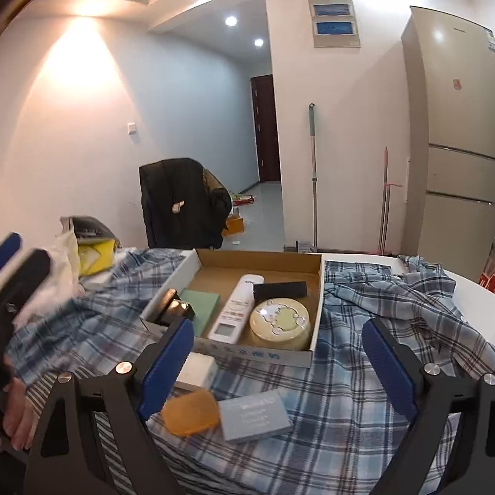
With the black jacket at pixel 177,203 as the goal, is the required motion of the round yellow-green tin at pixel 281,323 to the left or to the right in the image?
left
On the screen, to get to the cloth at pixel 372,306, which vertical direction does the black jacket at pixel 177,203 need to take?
down
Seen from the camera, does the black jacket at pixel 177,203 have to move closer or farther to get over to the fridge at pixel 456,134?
closer
